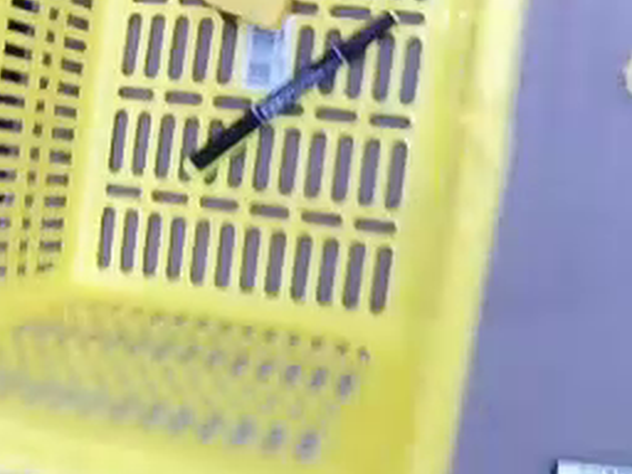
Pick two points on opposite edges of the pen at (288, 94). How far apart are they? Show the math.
Actual size: about 12.7 cm
Edge pixels: (194, 166), (393, 15)
Apparent size = sqrt((393 - 194)^2 + (166 - 15)^2) = 250 px
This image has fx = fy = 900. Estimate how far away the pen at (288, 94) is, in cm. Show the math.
Distance = focal length * actual size / apparent size = 900 * 12.7 / 250 = 45.7 cm
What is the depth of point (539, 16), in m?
0.426
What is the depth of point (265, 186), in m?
0.463
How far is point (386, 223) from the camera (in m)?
0.451
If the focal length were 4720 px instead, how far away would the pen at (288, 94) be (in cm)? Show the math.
Distance = focal length * actual size / apparent size = 4720 * 12.7 / 250 = 239.8 cm
